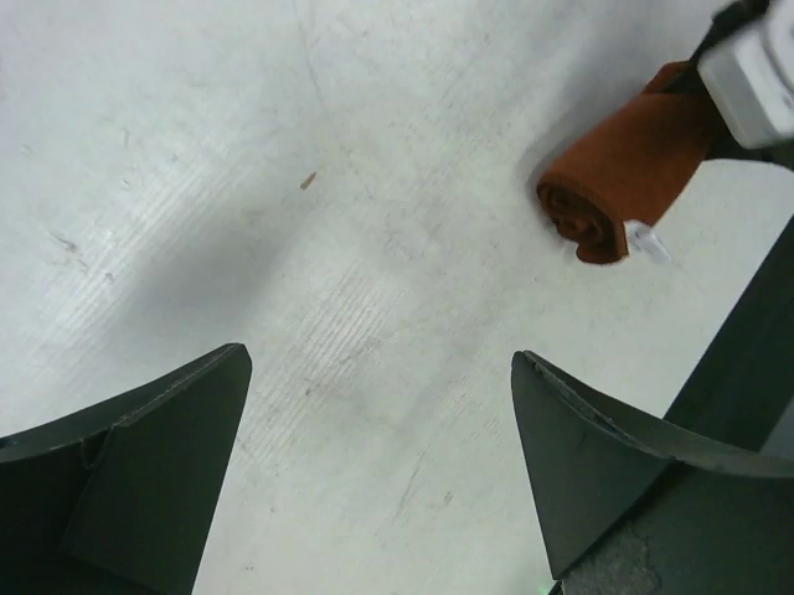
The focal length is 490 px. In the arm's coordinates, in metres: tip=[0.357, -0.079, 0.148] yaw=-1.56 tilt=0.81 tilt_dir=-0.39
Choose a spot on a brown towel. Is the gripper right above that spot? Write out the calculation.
Brown towel: at (624, 172)
Where the gripper would land: (294, 297)
Gap right in the picture ≈ 0.182 m
Gap up in the picture ≈ 0.072 m
Picture right, in the arm's axes = (cos(yaw), sin(yaw)) = (cos(-1.56), sin(-1.56)) = (0.011, -1.000)
Picture up, in the arm's axes = (-sin(yaw), cos(yaw)) = (1.000, 0.011)
Move = gap right * picture right + gap up * picture up = 0.182 * (0.011, -1.000) + 0.072 * (1.000, 0.011) = (0.074, -0.181) m
Target = tip + move = (0.357, -0.079) + (0.074, -0.181) = (0.431, -0.260) m
Distance to move = sqrt(0.074^2 + (-0.181)^2) = 0.196 m
Lined up (within 0.02 m)? 0.196 >= 0.02, so no
